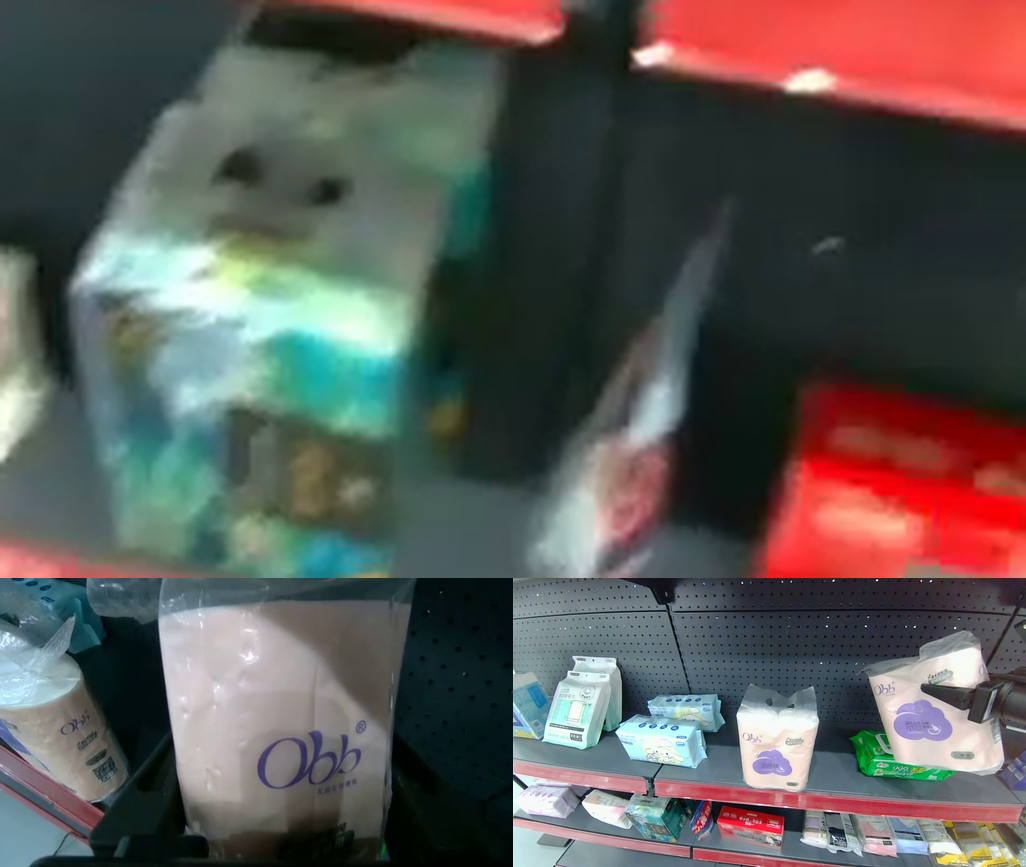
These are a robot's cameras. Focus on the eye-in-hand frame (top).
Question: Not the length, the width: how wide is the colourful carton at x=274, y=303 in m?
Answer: 0.140 m

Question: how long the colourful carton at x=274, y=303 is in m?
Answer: 0.253 m

